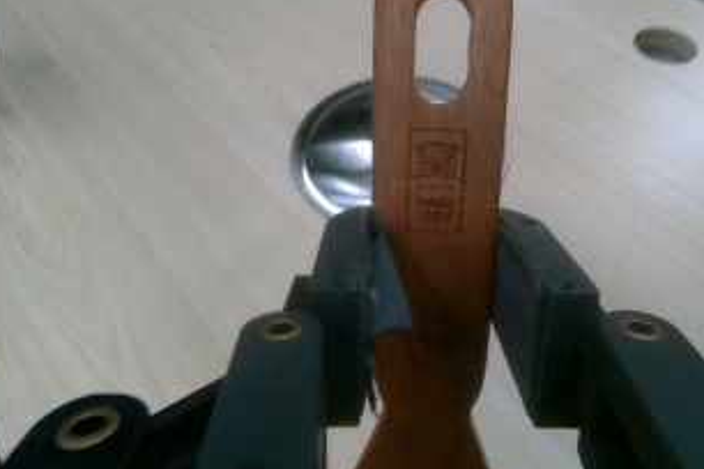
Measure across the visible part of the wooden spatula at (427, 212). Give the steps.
Actual size ~ 2.2 cm
Endpoints: (375, 211), (494, 215)
Size in the image = sqrt((494 - 375)**2 + (215 - 211)**2) = 119 px
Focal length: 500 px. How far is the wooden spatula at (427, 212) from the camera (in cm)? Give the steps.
Depth = focal length * actual size / size in the image = 500 * 2.2 / 119 = 9.2 cm
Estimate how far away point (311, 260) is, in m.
0.298
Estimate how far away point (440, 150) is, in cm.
8.9
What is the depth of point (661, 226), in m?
0.304
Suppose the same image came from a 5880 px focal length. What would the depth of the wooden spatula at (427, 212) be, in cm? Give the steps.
Depth = focal length * actual size / size in the image = 5880 * 2.2 / 119 = 108.7 cm
